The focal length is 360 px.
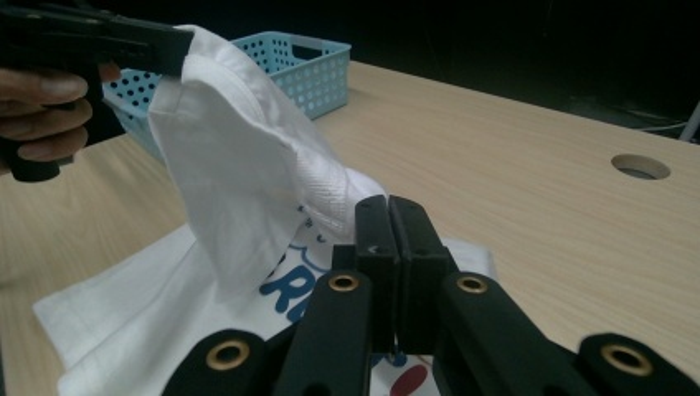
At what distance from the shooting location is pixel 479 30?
1.517m

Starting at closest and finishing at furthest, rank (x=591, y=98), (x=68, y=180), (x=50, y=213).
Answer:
1. (x=50, y=213)
2. (x=68, y=180)
3. (x=591, y=98)

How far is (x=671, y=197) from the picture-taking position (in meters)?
0.322

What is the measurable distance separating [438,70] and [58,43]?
5.477 ft

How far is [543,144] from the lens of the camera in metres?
0.411

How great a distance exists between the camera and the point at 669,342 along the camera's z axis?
0.702 feet

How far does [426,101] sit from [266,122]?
409mm

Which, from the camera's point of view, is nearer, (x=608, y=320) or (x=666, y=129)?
(x=608, y=320)

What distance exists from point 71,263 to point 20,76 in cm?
19.3

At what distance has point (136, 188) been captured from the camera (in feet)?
1.311

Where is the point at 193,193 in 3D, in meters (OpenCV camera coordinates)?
(-0.093, -0.002, 0.213)

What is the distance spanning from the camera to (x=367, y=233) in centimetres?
8.5

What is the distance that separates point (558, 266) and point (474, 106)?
0.308 meters

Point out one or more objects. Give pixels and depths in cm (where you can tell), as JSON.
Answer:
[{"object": "shirt", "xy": [235, 142]}, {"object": "fabric", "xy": [240, 190], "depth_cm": 22.4}]

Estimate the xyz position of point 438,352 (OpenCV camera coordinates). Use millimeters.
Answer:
(18, 32, 74)

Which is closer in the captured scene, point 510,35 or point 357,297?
point 357,297

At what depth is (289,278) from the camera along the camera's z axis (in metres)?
0.272

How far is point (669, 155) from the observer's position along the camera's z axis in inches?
14.77
